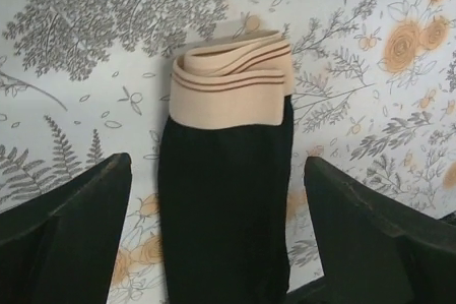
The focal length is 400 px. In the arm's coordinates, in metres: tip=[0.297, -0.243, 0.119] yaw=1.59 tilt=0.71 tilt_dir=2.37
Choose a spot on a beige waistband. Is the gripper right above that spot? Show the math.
Beige waistband: at (236, 82)
Spot straight below the gripper: (127, 88)
Gap right in the picture ≈ 0.054 m
Gap up in the picture ≈ 0.003 m
Picture right, in the arm's axes = (cos(yaw), sin(yaw)) = (cos(1.59), sin(1.59)) = (-0.019, 1.000)
Picture up, in the arm's axes = (-sin(yaw), cos(yaw)) = (-1.000, -0.019)
Move = gap right · picture right + gap up · picture up = 0.054 · (-0.019, 1.000) + 0.003 · (-1.000, -0.019) = (-0.004, 0.054) m
Target = tip + move = (0.297, -0.243) + (-0.004, 0.054) = (0.293, -0.189) m
Distance to move = √((-0.004)² + 0.054²) = 0.054 m
Lined up (within 0.02 m)? 0.054 ≥ 0.02, so no
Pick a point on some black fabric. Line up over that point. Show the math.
Black fabric: at (222, 178)
Spot straight below the gripper: (127, 88)
Gap right in the picture ≈ 0.059 m
Gap up in the picture ≈ -0.073 m
Picture right, in the arm's axes = (cos(yaw), sin(yaw)) = (cos(1.59), sin(1.59)) = (-0.019, 1.000)
Picture up, in the arm's axes = (-sin(yaw), cos(yaw)) = (-1.000, -0.019)
Move = gap right · picture right + gap up · picture up = 0.059 · (-0.019, 1.000) + (-0.073) · (-1.000, -0.019) = (0.072, 0.060) m
Target = tip + move = (0.297, -0.243) + (0.072, 0.060) = (0.369, -0.183) m
Distance to move = √(0.072² + 0.060²) = 0.094 m
Lined up before the move (within 0.02 m)? 0.094 ≥ 0.02, so no
